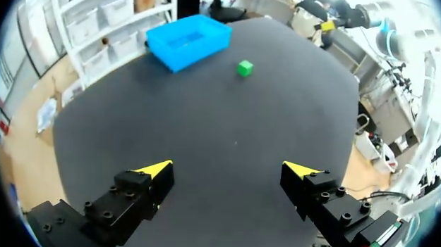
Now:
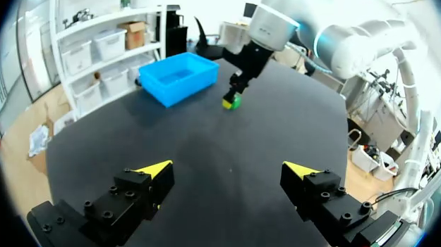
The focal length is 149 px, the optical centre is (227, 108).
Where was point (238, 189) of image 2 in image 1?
[242, 163]
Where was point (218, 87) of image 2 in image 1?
[229, 52]
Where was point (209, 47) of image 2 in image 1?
[223, 9]
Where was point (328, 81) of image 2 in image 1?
[343, 59]
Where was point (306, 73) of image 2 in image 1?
[322, 46]
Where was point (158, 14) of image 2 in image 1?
out of view
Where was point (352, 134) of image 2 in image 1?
[360, 119]
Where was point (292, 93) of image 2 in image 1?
[306, 67]
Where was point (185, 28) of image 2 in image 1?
out of view
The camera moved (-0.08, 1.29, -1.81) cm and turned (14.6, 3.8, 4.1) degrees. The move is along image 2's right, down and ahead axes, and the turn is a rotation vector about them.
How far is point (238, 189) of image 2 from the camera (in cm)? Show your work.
Match in image 1: (242, 163)
Lens distortion: too large to triangulate
Estimated depth ≈ 25.2 cm
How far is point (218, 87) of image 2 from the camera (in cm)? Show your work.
Match in image 1: (229, 52)
Lens distortion: small
Corrected for the turn = (229, 52) rotated by (-14.6, -3.8, -4.1) degrees = (217, 93)
Shift in y = 93 - 87 = 6 px, too small to triangulate
Estimated depth ≈ 52.0 cm
